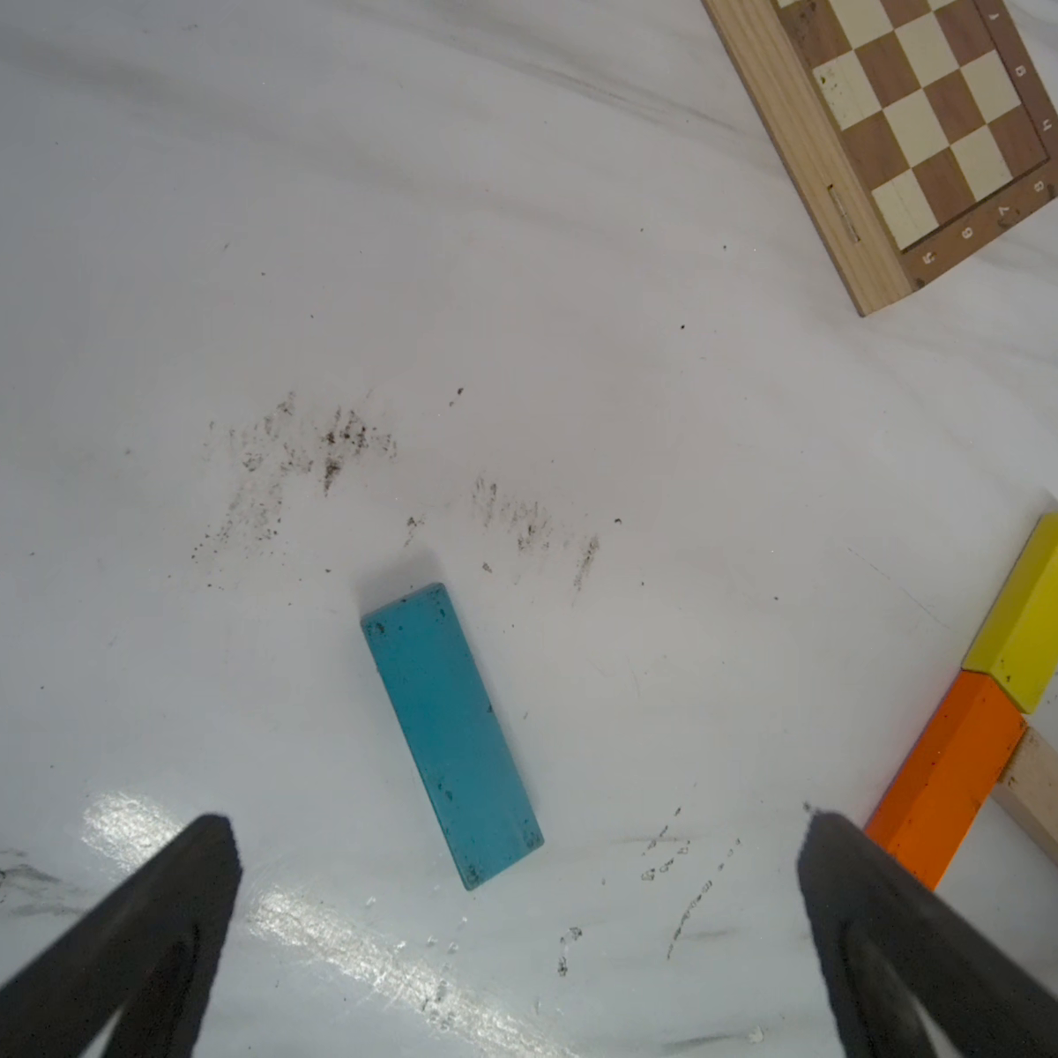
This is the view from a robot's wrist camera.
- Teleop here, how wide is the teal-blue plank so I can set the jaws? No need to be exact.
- 29 mm
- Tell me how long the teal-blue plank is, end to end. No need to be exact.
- 89 mm
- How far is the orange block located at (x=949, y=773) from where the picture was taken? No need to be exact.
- 244 mm
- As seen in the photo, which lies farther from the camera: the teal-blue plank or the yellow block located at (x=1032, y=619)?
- the yellow block
